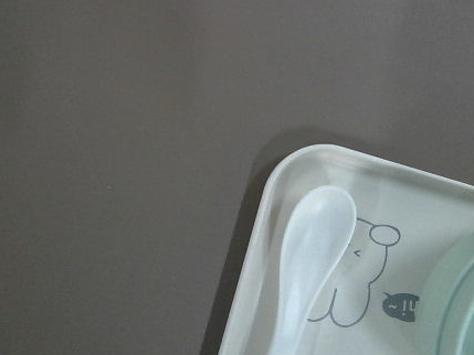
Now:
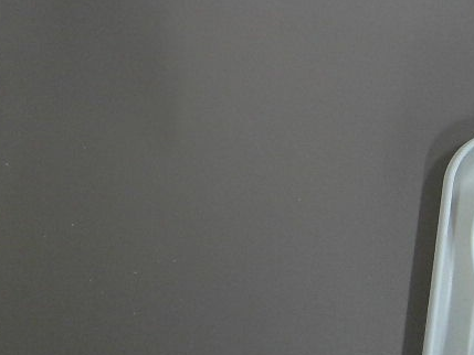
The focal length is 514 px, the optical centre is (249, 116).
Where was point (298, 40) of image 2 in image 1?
[131, 21]
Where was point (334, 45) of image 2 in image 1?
[169, 33]
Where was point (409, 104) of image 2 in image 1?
[242, 105]
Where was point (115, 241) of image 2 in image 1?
out of view
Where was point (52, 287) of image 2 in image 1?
out of view
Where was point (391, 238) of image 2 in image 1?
[202, 241]
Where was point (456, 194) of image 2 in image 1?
[278, 203]
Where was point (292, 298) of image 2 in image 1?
[84, 290]
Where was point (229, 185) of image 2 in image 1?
[30, 164]
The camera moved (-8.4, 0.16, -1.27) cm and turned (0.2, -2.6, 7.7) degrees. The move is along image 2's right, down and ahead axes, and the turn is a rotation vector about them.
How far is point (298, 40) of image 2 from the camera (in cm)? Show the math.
Same point in image 1: (131, 21)
Lens distortion: small
Without the rotation = (131, 21) rotated by (-0.2, 2.6, -7.7) degrees = (144, 39)
Parallax in x = 144 - 298 = -154 px
Pixels from centre = 144 - 249 = -105 px
Depth = (focal length × move right - pixels from centre × move ahead) / parallax = (514 × (-8.4) - (-105) × (-1.27)) / (-154) = (-4317.6 - 133.35) / (-154) = -4450.95 / (-154) = 28.9 cm
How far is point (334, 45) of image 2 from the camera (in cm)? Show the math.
Same point in image 1: (169, 33)
Lens distortion: small
Without the rotation = (169, 33) rotated by (-0.2, 2.6, -7.7) degrees = (183, 45)
Parallax in x = 183 - 334 = -151 px
Pixels from centre = 183 - 249 = -66 px
Depth = (focal length × move right - pixels from centre × move ahead) / parallax = (514 × (-8.4) - (-66) × (-1.27)) / (-151) = (-4317.6 - 83.82) / (-151) = -4401.42 / (-151) = 29.1 cm
